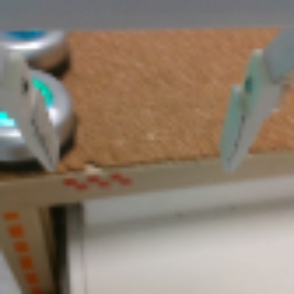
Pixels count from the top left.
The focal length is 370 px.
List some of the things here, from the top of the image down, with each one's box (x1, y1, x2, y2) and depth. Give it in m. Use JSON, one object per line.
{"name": "round silver metal device", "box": [0, 32, 70, 70], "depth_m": 0.270}
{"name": "round silver metal device", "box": [0, 70, 74, 164], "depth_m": 0.222}

